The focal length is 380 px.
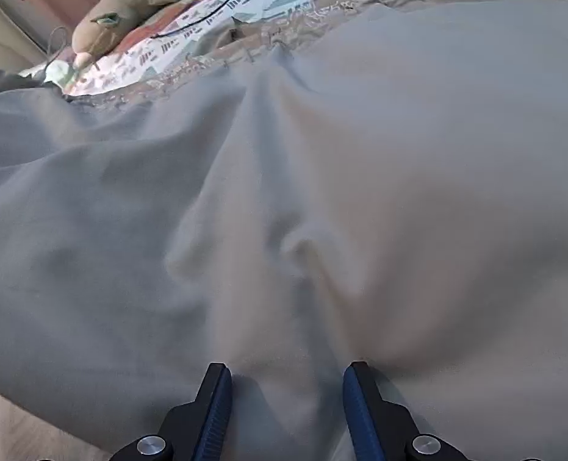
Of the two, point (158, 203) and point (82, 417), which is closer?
point (82, 417)

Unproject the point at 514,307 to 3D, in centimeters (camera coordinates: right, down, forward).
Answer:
(6.7, 2.1, 9.3)

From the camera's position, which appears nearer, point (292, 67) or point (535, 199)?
point (535, 199)

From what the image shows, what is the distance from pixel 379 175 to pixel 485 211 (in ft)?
0.132

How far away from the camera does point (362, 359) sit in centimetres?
10.7

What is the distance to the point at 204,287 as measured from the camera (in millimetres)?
144

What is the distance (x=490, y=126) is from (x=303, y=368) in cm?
12.4

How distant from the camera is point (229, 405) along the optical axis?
0.335 feet

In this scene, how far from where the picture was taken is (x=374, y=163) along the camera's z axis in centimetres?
13.6

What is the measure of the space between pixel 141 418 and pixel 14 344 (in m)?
0.055

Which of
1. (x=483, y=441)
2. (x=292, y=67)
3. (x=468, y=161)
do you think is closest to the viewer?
(x=483, y=441)

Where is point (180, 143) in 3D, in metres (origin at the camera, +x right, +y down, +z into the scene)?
(-0.058, -0.051, 0.206)

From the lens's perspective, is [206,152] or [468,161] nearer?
[468,161]

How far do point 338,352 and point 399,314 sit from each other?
0.073 ft

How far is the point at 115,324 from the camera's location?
0.131 m

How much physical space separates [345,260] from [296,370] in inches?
1.51

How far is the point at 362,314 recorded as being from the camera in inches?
4.31

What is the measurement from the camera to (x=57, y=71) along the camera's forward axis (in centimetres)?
105.0

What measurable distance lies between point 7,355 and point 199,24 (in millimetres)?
592

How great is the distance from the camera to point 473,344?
3.76 inches

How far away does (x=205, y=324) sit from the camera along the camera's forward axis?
0.133m

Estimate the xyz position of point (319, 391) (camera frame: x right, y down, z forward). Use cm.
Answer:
(1.1, 4.8, 10.5)

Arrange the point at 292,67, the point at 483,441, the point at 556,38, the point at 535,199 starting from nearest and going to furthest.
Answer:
the point at 483,441, the point at 535,199, the point at 556,38, the point at 292,67
